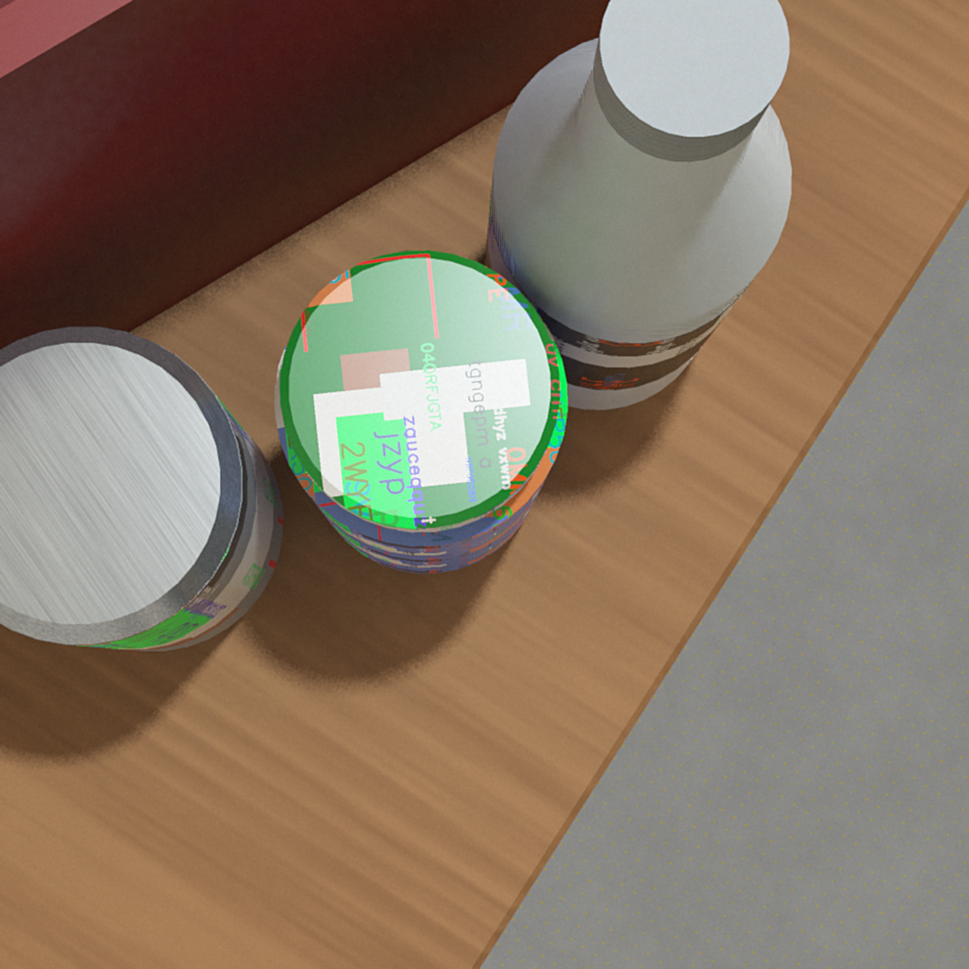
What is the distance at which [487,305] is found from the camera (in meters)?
0.429

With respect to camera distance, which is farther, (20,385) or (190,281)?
(190,281)

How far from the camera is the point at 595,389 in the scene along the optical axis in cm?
53.1

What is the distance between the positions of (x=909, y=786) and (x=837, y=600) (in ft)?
0.411

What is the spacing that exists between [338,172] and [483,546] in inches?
4.24

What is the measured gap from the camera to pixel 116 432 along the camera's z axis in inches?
17.59

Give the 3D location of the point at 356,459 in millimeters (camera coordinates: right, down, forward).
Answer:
(-25, -5, 425)

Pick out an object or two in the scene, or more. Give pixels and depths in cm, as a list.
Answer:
- bottle [643, 188]: 38.2 cm
- jar [421, 408]: 42.7 cm

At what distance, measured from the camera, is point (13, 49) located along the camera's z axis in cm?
35.4

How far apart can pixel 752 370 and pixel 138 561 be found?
197 millimetres

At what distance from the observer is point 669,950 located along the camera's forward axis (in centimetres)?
136.4

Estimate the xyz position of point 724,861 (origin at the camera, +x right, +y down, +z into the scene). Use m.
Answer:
(0.151, 0.237, 1.369)

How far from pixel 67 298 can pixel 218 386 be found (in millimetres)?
73

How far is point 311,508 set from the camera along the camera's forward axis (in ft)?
1.865

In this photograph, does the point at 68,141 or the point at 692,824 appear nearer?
the point at 68,141

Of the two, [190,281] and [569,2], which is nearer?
[569,2]

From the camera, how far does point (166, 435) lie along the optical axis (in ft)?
1.467

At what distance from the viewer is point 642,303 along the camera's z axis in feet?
1.399
